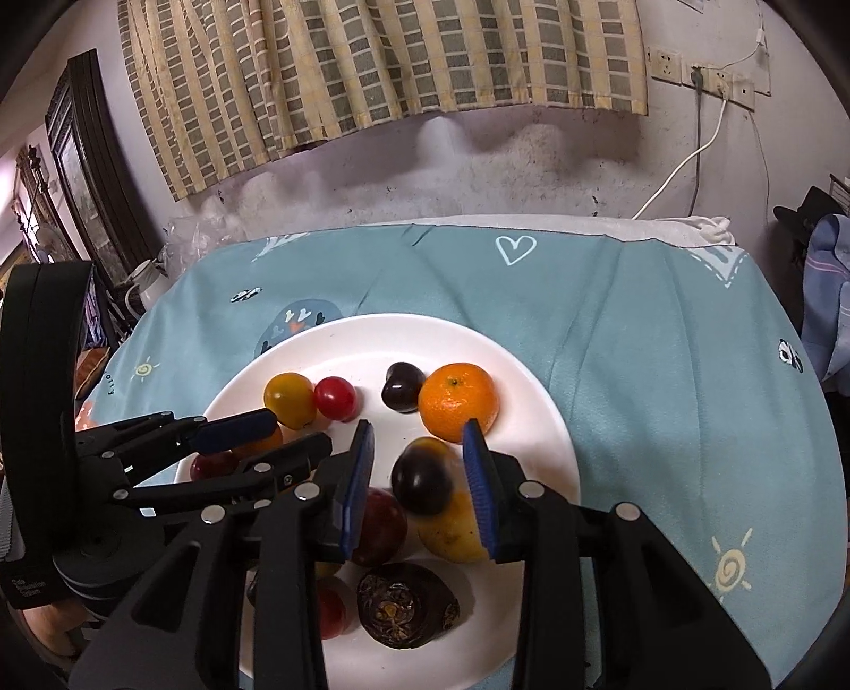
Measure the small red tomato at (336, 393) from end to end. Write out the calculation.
True span: about 2.9 cm
Endpoints: (336, 376), (336, 420)
Span in pixels = 420 - 376 = 44 px
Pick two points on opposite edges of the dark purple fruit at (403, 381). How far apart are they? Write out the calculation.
True span: about 3.1 cm
Endpoints: (396, 411), (409, 363)
Span in pixels = sqrt((409 - 396)^2 + (411 - 363)^2) = 50 px
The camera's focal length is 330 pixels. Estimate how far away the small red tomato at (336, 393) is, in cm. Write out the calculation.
Depth = focal length * true span / span in pixels = 330 * 2.9 / 44 = 21.8 cm
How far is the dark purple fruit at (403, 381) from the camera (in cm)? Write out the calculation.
Depth = focal length * true span / span in pixels = 330 * 3.1 / 50 = 20.5 cm
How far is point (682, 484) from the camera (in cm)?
12.6
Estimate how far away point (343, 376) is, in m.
0.239
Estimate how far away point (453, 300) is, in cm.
26.5
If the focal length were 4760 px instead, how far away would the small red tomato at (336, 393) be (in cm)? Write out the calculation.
Depth = focal length * true span / span in pixels = 4760 * 2.9 / 44 = 313.7 cm
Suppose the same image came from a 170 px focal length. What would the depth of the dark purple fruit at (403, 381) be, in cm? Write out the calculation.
Depth = focal length * true span / span in pixels = 170 * 3.1 / 50 = 10.5 cm
